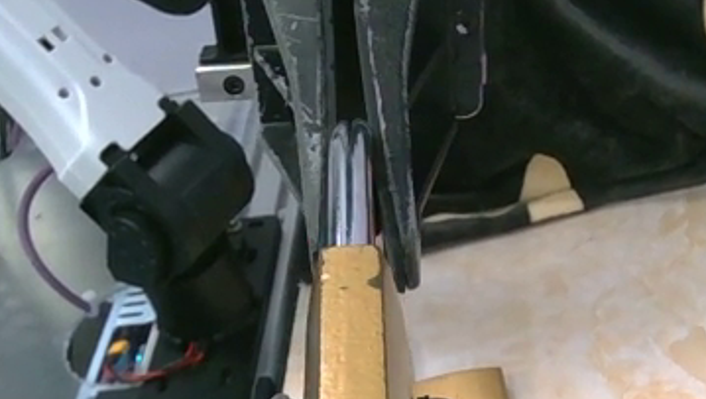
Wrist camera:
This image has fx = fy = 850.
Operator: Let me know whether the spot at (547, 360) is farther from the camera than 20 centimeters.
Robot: yes
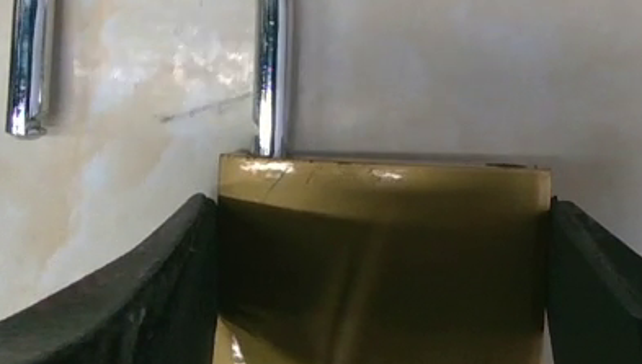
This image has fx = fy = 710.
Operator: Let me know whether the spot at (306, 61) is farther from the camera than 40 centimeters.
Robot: no
